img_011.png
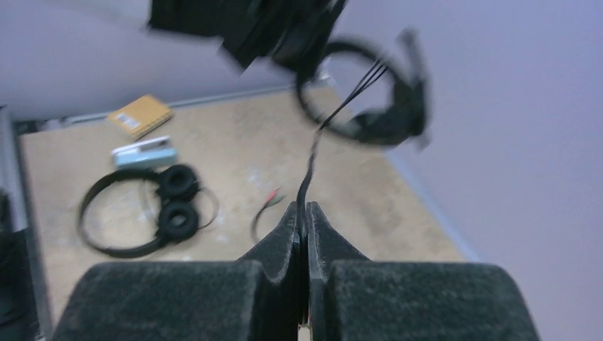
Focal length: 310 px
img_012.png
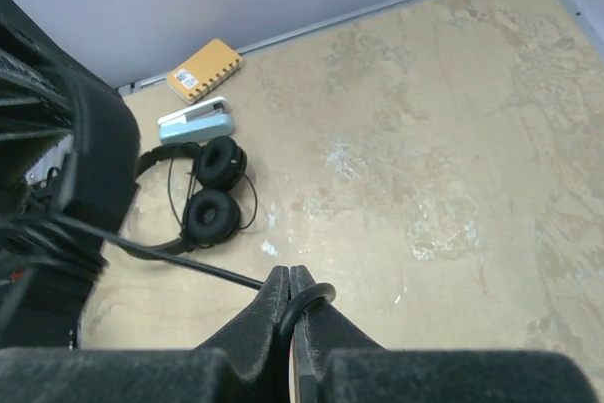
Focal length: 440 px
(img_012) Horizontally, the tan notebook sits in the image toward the left.
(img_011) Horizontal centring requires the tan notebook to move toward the right.
